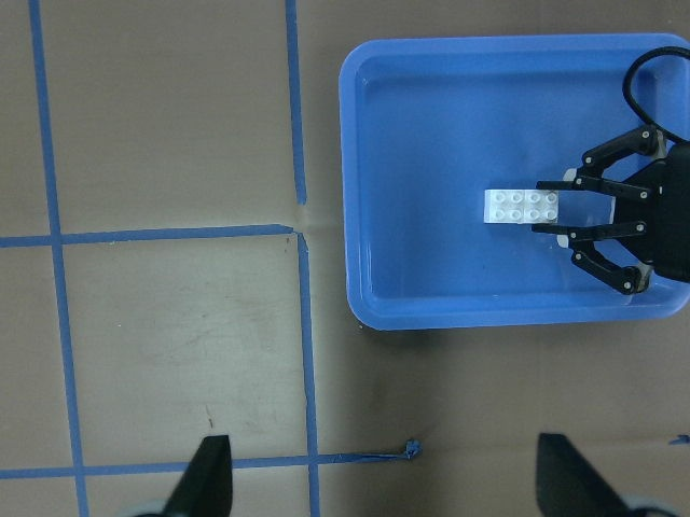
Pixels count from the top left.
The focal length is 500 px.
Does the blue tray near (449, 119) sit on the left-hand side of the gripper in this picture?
No
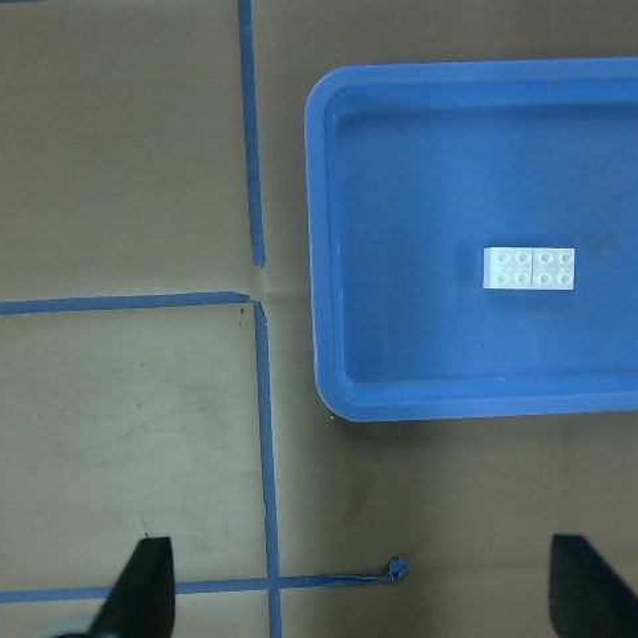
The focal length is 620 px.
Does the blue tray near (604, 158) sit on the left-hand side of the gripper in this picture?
No
